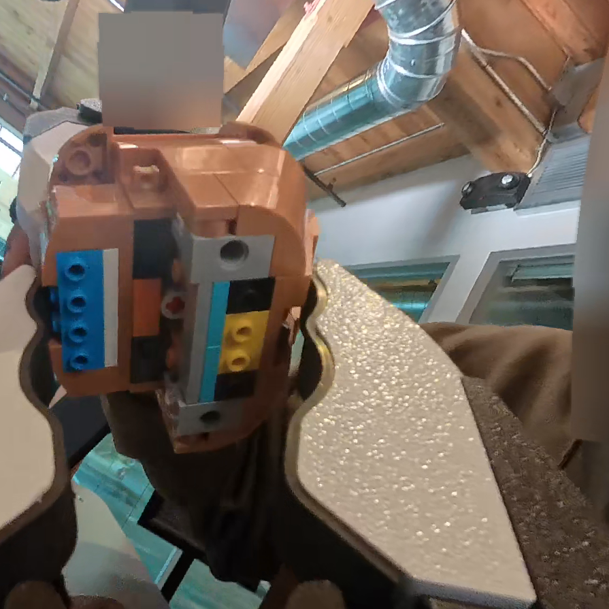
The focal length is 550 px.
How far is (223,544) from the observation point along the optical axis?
42.0 cm

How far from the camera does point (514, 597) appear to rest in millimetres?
67

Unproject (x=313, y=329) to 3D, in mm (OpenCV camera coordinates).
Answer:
(1, 5, 104)

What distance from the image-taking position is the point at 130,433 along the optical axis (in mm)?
346

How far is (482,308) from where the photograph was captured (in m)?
2.777

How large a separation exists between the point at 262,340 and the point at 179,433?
1.23 inches

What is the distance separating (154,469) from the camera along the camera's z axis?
385mm

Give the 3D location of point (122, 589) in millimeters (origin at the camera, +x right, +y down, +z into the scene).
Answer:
(-147, 231, 419)

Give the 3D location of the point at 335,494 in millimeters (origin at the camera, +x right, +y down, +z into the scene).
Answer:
(3, 25, 74)

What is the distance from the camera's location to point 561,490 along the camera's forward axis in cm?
8.1

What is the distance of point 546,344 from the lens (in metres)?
0.426

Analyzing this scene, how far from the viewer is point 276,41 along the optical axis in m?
3.026

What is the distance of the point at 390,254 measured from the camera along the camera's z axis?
11.222 ft
